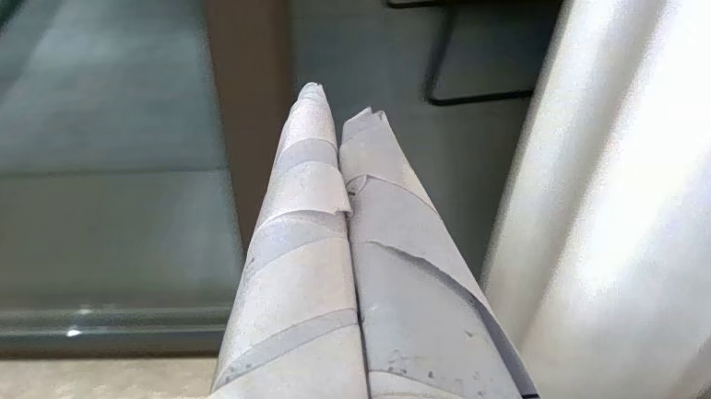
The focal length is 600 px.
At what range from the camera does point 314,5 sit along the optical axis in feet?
6.733

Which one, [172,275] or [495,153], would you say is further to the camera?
[495,153]

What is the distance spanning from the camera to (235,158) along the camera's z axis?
76.7cm

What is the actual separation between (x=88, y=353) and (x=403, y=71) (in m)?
1.175

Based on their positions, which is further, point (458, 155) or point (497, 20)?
point (497, 20)

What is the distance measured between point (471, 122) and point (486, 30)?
46.1 centimetres

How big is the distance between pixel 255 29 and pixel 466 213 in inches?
35.08

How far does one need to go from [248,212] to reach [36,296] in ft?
1.745

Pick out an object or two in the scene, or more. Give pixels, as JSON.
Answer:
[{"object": "curtain", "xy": [690, 116]}]

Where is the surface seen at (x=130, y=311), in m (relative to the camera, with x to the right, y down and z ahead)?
(-0.415, 0.207, 1.070)

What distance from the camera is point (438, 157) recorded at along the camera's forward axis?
1.547 m

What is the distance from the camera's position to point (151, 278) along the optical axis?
40.85 inches

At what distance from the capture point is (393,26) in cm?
196.8

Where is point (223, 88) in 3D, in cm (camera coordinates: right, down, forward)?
(-15.6, -13.0, 68.9)

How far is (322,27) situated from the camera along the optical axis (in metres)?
1.956

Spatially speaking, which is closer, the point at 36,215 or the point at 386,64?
the point at 36,215

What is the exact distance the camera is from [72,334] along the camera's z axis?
1029 mm

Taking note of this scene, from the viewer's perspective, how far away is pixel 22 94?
73.2 cm
